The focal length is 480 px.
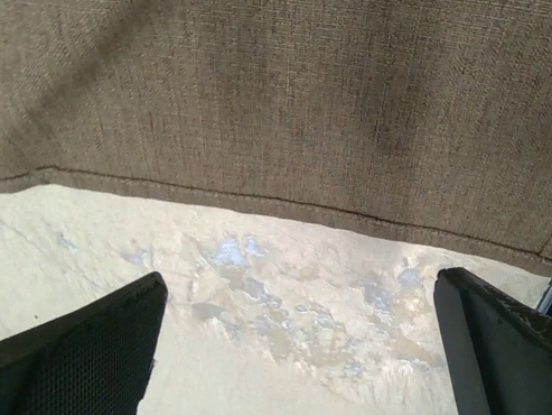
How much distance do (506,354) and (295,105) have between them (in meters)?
0.118

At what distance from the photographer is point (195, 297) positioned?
0.880 ft

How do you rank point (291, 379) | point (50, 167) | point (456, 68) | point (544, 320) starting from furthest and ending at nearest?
1. point (291, 379)
2. point (50, 167)
3. point (456, 68)
4. point (544, 320)

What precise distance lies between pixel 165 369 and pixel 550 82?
275 millimetres

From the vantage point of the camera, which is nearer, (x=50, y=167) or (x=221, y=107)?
(x=221, y=107)

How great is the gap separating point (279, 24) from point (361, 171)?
0.214 ft

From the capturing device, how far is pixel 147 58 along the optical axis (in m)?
0.187

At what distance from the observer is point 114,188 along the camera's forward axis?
0.760 feet

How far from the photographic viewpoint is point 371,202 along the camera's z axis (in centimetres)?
20.2

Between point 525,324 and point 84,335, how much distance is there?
0.299 ft

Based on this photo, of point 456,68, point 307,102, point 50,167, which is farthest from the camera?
point 50,167

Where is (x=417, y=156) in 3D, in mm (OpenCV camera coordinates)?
(56, -20, 183)

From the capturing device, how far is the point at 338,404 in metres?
0.302

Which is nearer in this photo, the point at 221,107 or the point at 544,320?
the point at 544,320

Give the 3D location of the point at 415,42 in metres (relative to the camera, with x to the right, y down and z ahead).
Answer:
(0.048, -0.056, 0.157)

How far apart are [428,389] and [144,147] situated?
0.672 feet

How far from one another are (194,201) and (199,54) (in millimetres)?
70

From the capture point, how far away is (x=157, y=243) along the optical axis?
248 millimetres

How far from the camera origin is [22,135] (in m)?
0.225

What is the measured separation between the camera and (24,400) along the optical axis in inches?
3.32

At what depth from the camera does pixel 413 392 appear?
27.7 cm

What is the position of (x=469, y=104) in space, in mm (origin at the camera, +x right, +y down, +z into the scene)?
(70, -37, 166)

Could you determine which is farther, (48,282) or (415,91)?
(48,282)
